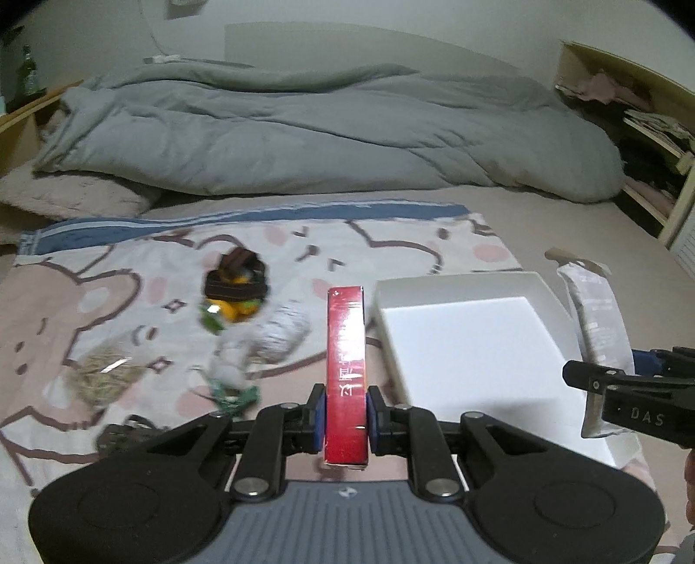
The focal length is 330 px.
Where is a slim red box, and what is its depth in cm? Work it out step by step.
Pixel: (346, 376)
Endpoints: (326, 377), (365, 377)
Apparent span = 365 − 326 = 39 px
Physical span ≈ 1.7 cm
Distance = focal length × physical span / apparent span = 330 × 1.7 / 39 = 14.4 cm
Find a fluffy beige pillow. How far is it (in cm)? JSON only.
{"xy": [81, 188], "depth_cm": 44.6}
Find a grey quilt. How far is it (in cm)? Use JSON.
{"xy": [186, 126], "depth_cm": 55.9}
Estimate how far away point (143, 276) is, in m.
0.433
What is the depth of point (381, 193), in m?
0.686
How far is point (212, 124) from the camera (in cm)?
59.5
